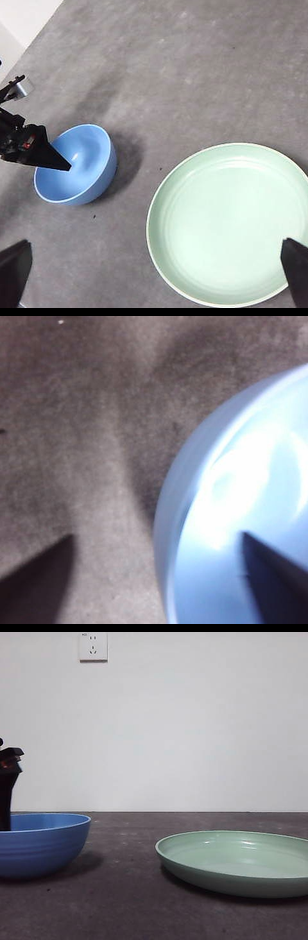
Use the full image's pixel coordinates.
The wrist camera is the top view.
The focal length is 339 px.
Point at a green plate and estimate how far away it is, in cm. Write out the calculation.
Position in the image: (233, 225)
Edge pixels: (180, 293), (283, 154)
Span in pixels = √((283 − 180)² + (293 − 154)²) = 173 px
True span ≈ 19.9 cm
Distance = focal length × true span ÷ span in pixels = 339 × 19.9 ÷ 173 = 39.0 cm
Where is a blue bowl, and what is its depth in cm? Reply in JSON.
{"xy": [79, 176], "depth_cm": 55.2}
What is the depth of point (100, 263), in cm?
46.4
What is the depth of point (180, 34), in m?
0.64
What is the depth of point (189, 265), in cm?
40.2
